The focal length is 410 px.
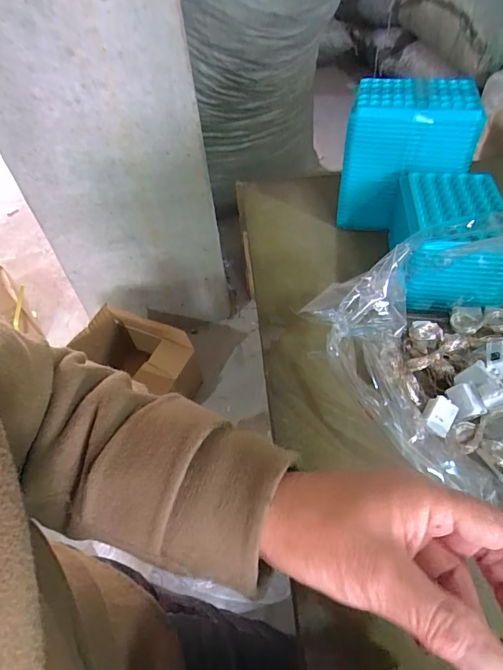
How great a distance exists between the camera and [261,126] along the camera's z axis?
4.316 feet

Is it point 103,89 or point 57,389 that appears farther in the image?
point 103,89

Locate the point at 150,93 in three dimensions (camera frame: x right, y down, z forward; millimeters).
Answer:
(-197, -470, 791)

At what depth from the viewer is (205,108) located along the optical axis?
3.955ft

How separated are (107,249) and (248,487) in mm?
984

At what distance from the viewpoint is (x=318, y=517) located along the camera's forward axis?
0.192 metres

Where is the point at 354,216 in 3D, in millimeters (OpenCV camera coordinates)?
(120, -139, 475)

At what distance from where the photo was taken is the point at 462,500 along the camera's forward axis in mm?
193

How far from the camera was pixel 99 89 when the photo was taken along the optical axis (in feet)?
2.566

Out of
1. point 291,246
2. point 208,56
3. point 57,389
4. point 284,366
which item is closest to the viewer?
point 57,389

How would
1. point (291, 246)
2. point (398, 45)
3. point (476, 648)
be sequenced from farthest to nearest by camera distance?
point (398, 45), point (291, 246), point (476, 648)

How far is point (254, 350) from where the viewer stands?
1313 millimetres

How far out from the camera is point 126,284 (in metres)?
1.170

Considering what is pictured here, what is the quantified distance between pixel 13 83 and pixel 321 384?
82.2 centimetres

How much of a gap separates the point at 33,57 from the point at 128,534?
0.854 m

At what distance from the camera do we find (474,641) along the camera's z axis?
161 mm

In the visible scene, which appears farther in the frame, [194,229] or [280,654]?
[194,229]

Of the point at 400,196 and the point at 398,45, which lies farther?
the point at 398,45

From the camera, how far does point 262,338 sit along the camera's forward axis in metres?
0.396

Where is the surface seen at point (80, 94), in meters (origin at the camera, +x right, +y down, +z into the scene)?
(-0.329, -0.464, 0.784)

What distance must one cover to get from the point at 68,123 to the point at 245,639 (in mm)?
921

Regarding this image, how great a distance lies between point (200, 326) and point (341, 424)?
1051mm
